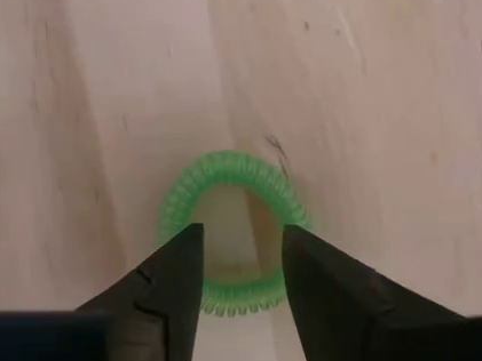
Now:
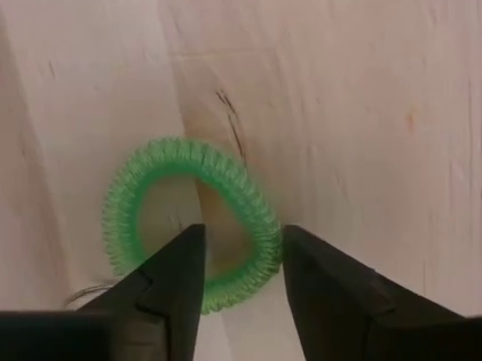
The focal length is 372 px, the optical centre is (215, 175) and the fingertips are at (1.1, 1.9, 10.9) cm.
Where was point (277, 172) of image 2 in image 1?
[320, 202]
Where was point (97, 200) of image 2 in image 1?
[156, 218]
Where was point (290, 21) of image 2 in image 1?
[329, 81]
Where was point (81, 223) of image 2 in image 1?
[144, 244]
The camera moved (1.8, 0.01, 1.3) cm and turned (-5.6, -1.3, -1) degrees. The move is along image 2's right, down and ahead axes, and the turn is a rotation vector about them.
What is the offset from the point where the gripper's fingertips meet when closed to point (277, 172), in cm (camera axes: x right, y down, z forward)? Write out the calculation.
Match in image 1: (320, 202)
Lens distortion: small
Corrected for the turn = (320, 202) rotated by (5.6, 1.3, 1) degrees = (329, 168)
Parallax in x = 329 − 277 = 52 px
Pixels from centre = 329 − 215 = 114 px
Depth = (focal length × move right − pixels from centre × move ahead) / parallax = (372 × 1.8 − 114 × 1.3) / 52 = (669.6 − 148.2) / 52 = 521.4 / 52 = 10.0 cm
Right of the camera = (x − centre x) × depth / focal length = (277 − 215) × 10.0 / 372 = 1.7 cm
Down from the camera = (y − centre y) × depth / focal length = (172 − 175) × 10.0 / 372 = -0.1 cm
From the fingertips = (right, down, depth) − fingertips = (1.7, -0.1, 10.0) − (1.1, 1.9, 10.9) = (0.6, -2.0, -0.9) cm
Is that point where the fingertips would close? no
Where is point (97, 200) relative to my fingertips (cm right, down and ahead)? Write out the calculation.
Match in image 1: (156, 218)
Lens distortion: small
Corrected for the turn = (156, 218) rotated by (5.6, 1.3, 1) degrees = (165, 180)
Parallax in x = 165 − 97 = 68 px
Pixels from centre = 165 − 215 = -50 px
Depth = (focal length × move right − pixels from centre × move ahead) / parallax = (372 × 1.8 − (-50) × 1.3) / 68 = (669.6 − (-65)) / 68 = 734.6 / 68 = 10.8 cm
Right of the camera = (x − centre x) × depth / focal length = (97 − 215) × 10.8 / 372 = -3.4 cm
Down from the camera = (y − centre y) × depth / focal length = (200 − 175) × 10.8 / 372 = 0.7 cm
From the fingertips = (right, down, depth) − fingertips = (-3.4, 0.7, 10.8) − (1.1, 1.9, 10.9) = (-4.5, -1.2, -0.1) cm
Is that point where the fingertips would close? maybe
